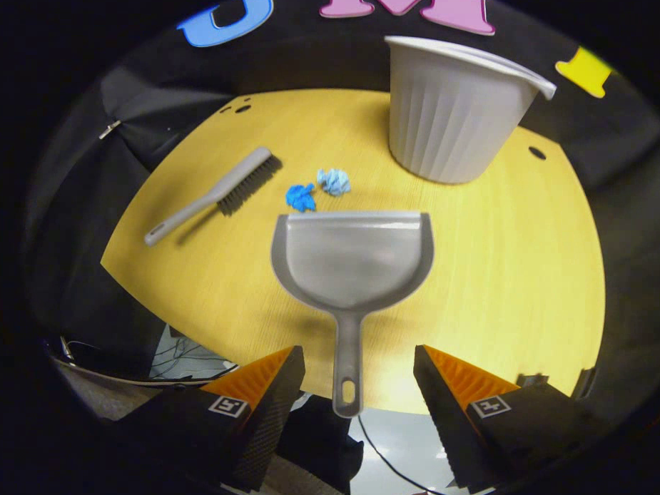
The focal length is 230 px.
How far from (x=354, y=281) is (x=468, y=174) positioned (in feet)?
0.864

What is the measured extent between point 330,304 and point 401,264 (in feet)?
0.367

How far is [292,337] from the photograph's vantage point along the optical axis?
279 millimetres

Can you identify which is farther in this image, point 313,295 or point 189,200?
point 189,200

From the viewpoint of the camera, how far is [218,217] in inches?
15.02

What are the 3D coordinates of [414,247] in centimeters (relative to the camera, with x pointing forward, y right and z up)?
(29.9, 11.6, 0.0)

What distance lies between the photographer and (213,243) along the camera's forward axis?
360 millimetres

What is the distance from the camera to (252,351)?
276 millimetres

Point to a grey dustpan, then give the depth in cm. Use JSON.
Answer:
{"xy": [353, 259], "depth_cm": 30.9}

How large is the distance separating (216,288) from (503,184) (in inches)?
21.35

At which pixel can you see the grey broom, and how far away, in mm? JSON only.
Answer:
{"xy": [221, 194], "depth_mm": 332}

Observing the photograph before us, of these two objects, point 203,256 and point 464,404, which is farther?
point 203,256

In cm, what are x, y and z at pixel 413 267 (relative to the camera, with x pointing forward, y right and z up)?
(28.8, 11.1, -3.0)

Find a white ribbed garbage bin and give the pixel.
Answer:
(452,108)

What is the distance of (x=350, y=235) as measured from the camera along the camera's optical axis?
32.0 cm

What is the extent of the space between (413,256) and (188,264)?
0.373 meters

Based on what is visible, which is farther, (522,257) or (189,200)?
(189,200)

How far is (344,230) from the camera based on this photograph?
32.3cm

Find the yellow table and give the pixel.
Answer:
(528, 277)

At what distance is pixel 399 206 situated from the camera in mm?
338

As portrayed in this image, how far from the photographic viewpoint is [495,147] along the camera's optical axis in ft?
0.747
